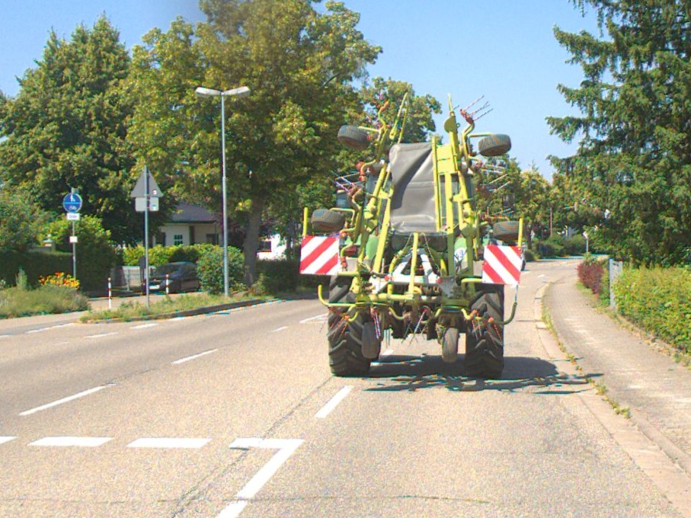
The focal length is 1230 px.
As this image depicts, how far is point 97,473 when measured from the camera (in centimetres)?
911

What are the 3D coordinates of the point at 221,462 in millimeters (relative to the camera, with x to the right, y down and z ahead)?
(-948, 1487, 9564)

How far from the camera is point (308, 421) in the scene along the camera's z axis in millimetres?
11885

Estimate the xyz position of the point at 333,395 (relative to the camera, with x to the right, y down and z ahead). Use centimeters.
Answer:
(-13, 149, 1412)

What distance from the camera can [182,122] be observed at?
1675 inches

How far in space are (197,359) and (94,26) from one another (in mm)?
43540

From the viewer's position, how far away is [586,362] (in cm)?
1836

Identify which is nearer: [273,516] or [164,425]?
[273,516]

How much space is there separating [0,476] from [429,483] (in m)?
3.08

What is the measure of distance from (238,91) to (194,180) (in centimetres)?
669

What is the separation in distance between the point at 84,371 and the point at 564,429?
817cm

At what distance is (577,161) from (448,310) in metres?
24.8

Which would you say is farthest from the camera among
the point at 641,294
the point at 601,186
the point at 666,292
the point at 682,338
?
the point at 601,186

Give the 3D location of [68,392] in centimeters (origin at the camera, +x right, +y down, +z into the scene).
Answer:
(-316, 147, 1449)

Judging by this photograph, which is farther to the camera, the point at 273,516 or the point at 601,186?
the point at 601,186

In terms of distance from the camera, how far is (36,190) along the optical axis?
195 feet

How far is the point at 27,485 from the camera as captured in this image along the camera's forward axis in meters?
8.74

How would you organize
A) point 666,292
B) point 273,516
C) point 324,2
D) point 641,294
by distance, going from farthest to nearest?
point 324,2 > point 641,294 > point 666,292 > point 273,516

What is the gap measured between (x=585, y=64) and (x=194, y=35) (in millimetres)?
15342

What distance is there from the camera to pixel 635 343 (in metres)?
21.6

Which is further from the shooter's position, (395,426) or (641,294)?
(641,294)

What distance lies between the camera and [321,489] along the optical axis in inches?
334

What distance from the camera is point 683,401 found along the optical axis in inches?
524
